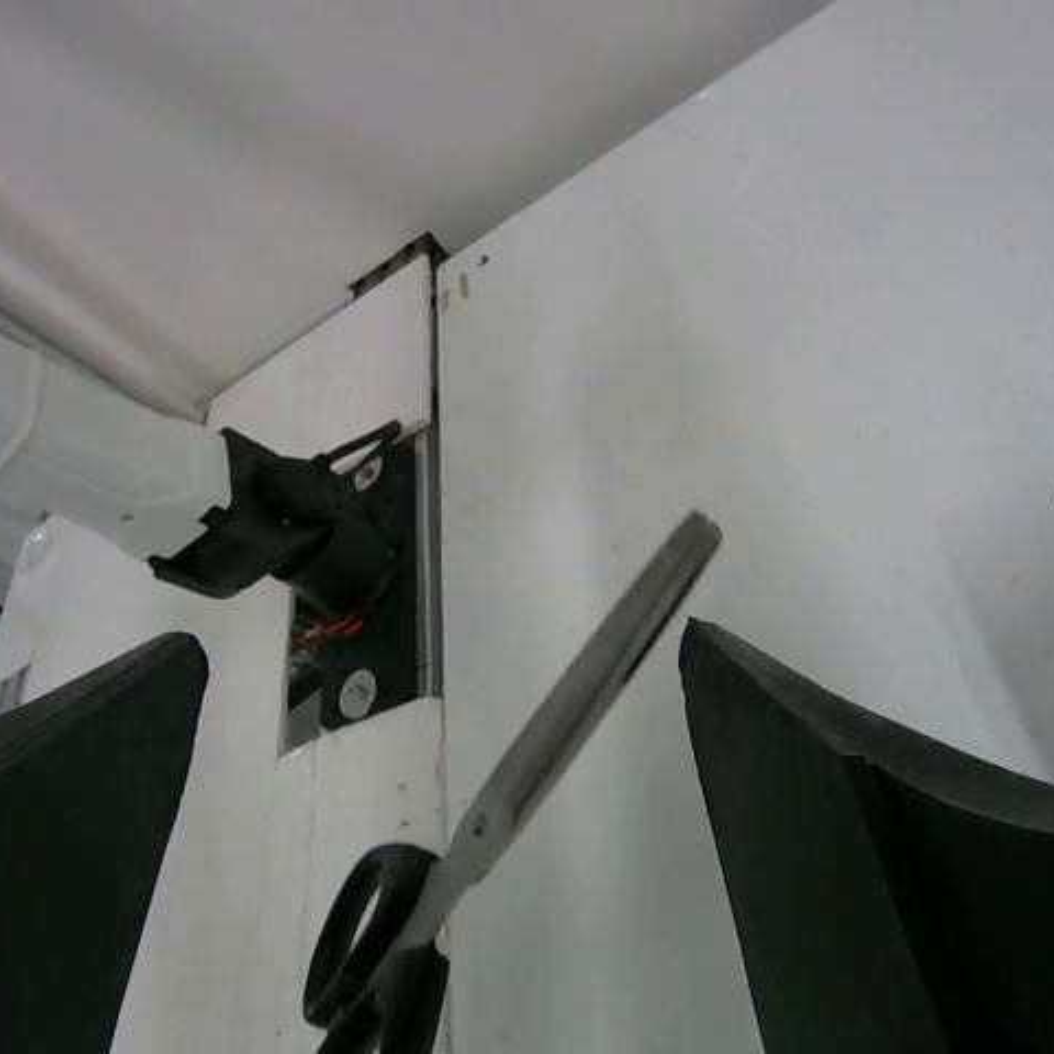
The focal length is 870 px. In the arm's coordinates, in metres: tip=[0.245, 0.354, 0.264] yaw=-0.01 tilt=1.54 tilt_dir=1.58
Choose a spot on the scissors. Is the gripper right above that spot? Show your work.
Scissors: at (376, 976)
Going straight down, the gripper lands at: (855, 923)
Offset right in the image: about -0.042 m
Offset up in the image: about -0.042 m
Image right, in the arm's axes = (cos(yaw), sin(yaw)) = (cos(-0.01), sin(-0.01)) = (1.000, -0.010)
Image up, in the arm's axes = (-sin(yaw), cos(yaw)) = (0.010, 1.000)
Move = offset right * image right + offset up * image up = -0.042 * (1.000, -0.010) + (-0.042) * (0.010, 1.000) = (-0.042, -0.042) m
Goal = tip + move = (0.245, 0.354) + (-0.042, -0.042) = (0.203, 0.312) m
Distance to move = sqrt((-0.042)^2 + (-0.042)^2) = 0.059 m
Lined up (within 0.02 m)? 0.059 >= 0.02, so no
